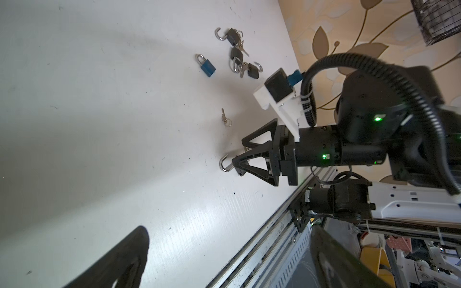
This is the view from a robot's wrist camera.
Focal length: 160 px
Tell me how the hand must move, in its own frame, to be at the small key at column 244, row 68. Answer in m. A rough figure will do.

It's 0.04 metres right, 0.07 metres up and 0.37 metres forward in the gripper's frame.

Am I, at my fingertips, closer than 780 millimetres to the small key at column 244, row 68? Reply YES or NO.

YES.

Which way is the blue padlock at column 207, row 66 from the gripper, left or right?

Left!

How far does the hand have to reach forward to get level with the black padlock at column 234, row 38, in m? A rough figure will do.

Estimated 0.39 metres.

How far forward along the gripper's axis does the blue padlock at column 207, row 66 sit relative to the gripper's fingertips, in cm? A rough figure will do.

28 centimetres ahead.

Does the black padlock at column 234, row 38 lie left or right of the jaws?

Confirmed: right.

